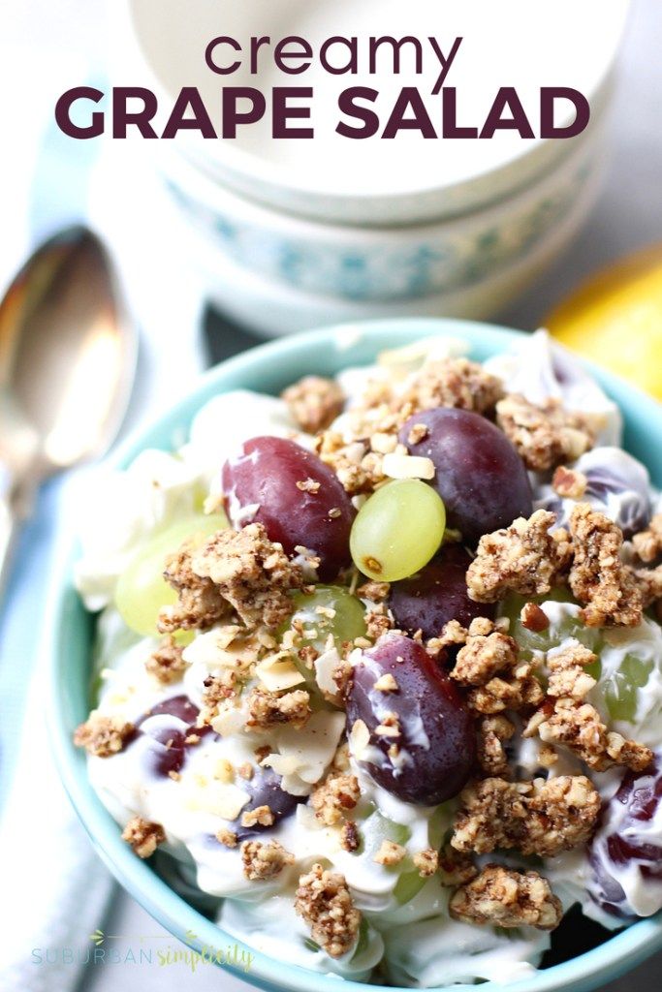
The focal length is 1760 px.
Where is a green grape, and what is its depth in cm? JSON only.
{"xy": [149, 573], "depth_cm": 26.5}
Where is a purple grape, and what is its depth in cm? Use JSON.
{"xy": [417, 722], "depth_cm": 23.8}
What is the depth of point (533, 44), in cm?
34.2
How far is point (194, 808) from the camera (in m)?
0.25
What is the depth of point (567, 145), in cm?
32.1
